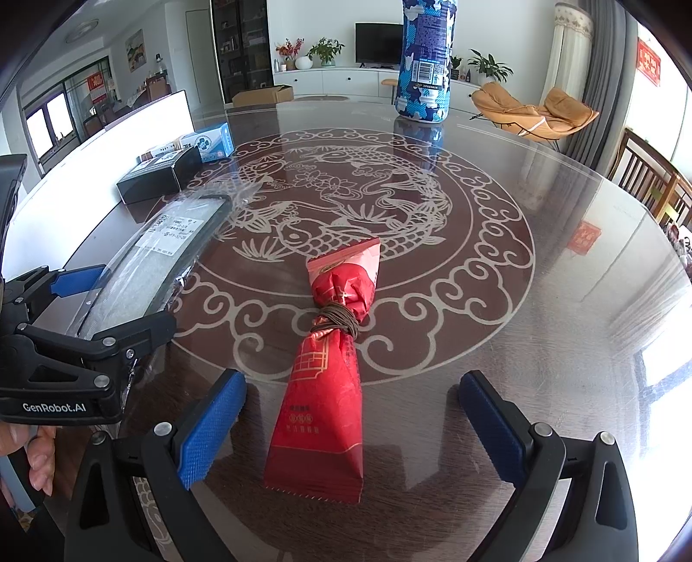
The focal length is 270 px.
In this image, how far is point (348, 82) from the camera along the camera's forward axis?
1886 millimetres

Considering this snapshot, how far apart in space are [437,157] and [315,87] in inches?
103.32

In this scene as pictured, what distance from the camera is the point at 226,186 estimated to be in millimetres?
216

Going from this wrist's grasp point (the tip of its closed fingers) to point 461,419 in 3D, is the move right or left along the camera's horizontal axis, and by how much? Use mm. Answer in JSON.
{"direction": "right", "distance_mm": 48}

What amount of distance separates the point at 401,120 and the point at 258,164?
0.233 meters

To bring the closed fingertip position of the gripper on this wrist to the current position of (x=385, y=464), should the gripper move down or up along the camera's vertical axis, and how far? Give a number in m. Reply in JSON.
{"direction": "down", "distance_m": 0.030}

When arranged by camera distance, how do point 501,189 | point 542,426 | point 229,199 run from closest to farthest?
point 542,426 < point 229,199 < point 501,189

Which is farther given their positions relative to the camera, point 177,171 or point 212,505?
point 177,171

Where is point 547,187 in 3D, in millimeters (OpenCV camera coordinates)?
(236, -130, 231)

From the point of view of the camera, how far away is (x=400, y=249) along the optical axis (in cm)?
16.0

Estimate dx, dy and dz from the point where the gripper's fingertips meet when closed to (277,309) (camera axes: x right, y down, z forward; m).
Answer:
(-0.038, -0.030, 0.005)

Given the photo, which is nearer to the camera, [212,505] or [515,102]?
[212,505]

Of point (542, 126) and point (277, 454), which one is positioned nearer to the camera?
point (277, 454)

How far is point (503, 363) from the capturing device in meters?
0.114

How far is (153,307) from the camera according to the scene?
0.120 meters

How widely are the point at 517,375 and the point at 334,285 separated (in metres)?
0.100

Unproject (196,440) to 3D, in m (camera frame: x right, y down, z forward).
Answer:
(-0.048, 0.045, 0.064)

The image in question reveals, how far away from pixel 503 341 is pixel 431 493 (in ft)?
0.272

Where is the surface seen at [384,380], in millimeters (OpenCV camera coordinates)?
(15, 37, 112)

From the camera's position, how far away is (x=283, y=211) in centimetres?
18.5

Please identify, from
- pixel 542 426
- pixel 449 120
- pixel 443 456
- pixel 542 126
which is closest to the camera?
pixel 542 426

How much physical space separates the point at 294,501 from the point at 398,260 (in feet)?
0.444

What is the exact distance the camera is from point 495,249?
16.2 cm

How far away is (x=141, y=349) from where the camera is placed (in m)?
0.092

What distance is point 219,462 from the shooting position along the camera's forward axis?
8.8cm

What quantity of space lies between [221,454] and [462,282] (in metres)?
0.152

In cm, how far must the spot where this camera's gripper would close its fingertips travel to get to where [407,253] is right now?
7.6
